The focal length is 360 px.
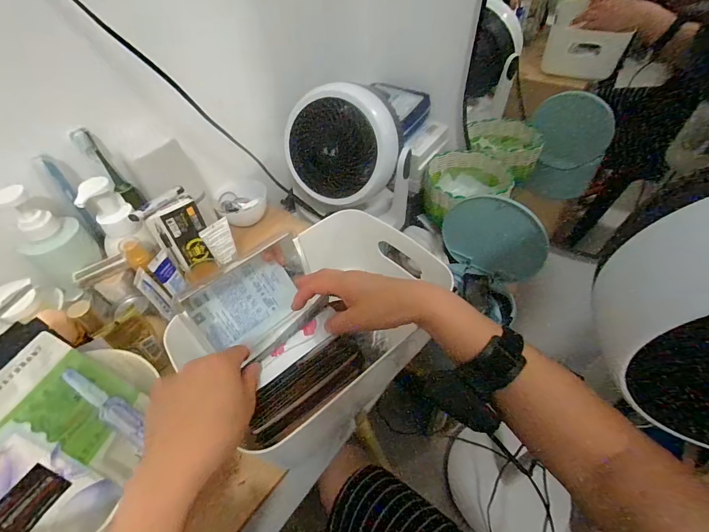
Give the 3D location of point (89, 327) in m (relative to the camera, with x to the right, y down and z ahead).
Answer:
(-0.311, 0.072, 0.418)

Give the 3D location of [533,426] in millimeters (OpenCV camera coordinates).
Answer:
(171, 152, 339)

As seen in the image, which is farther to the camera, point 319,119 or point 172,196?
point 319,119

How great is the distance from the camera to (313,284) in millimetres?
386

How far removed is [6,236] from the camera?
1.447 ft

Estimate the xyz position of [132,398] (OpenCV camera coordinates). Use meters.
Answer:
(-0.236, 0.141, 0.377)

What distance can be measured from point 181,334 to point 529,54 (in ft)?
4.124

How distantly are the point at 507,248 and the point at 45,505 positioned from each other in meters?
0.680

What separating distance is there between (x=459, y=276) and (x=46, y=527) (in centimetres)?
65.2

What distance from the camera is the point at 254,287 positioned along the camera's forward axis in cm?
51.9

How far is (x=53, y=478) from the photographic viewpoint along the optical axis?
327 millimetres

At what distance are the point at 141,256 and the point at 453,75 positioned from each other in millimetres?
657

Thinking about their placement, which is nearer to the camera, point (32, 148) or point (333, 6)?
point (32, 148)

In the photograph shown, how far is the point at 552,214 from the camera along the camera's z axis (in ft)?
3.002

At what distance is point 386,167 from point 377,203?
0.144 m

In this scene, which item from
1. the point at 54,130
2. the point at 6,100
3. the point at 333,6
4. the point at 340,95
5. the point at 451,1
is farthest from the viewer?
the point at 333,6

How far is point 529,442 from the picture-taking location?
1.129 feet

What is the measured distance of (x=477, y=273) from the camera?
0.700m

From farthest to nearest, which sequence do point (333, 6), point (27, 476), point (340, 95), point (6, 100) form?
point (333, 6) → point (340, 95) → point (6, 100) → point (27, 476)

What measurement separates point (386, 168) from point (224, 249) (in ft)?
0.960

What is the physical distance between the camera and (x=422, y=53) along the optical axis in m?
0.736

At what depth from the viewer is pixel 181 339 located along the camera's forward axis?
0.404m

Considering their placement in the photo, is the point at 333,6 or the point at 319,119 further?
the point at 333,6
